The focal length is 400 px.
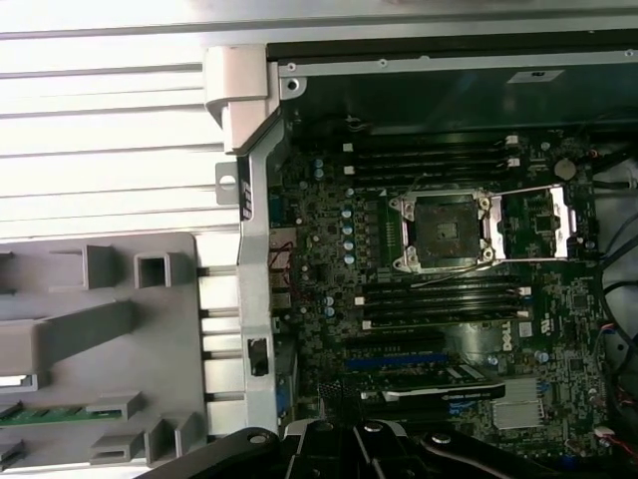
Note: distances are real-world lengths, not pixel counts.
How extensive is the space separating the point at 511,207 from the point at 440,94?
155mm

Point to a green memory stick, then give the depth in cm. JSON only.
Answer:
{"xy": [40, 411], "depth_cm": 35.6}

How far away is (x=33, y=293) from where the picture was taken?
14.49 inches

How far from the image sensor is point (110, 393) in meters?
0.366

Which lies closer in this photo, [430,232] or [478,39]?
[478,39]

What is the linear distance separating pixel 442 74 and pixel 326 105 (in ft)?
0.264

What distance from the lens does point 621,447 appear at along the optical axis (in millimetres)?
350

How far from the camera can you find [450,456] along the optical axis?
9.4 centimetres

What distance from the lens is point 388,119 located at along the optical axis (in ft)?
1.064

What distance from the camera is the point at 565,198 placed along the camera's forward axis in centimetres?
31.7

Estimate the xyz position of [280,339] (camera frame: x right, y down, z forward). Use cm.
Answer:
(-3.1, 8.1, 33.4)

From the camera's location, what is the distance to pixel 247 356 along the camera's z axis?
209 millimetres

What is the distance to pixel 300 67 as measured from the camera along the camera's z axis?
0.213 meters

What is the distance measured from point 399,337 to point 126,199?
28.9 centimetres

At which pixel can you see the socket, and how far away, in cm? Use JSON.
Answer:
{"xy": [444, 230], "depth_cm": 36.1}

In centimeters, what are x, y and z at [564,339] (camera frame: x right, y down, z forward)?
(22.9, 8.9, 36.2)

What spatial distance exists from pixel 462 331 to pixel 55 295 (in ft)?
1.247

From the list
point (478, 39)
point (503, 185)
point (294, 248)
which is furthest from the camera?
point (503, 185)

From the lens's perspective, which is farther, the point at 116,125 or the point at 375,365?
the point at 116,125
